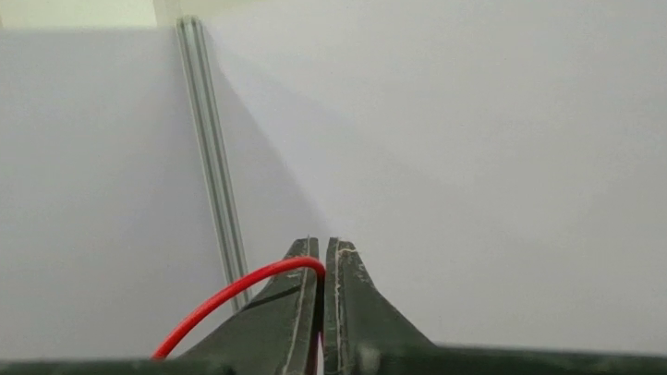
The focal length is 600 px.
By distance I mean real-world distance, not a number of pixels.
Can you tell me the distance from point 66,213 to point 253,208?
1.035 feet

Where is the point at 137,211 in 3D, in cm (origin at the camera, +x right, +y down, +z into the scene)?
(-32.1, 4.0, 96.6)

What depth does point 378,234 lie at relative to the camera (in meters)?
0.908

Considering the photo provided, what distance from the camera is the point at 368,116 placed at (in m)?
0.875

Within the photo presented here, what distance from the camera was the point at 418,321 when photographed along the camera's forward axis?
0.899 metres

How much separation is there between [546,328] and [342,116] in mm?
411

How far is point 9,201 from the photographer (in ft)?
2.693

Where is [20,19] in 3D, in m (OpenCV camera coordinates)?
(-1.363, -0.731, 2.542)

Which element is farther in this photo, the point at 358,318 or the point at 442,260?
the point at 442,260

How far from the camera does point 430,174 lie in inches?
32.77

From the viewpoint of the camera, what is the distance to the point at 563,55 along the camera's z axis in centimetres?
69.4

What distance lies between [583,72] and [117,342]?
2.536 feet

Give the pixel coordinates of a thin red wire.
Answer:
(217, 300)

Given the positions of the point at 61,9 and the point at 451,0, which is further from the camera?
the point at 61,9

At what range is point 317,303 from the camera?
102 millimetres

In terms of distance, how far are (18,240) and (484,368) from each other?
91.6 centimetres

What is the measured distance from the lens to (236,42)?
1.000 meters

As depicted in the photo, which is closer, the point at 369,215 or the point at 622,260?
the point at 622,260
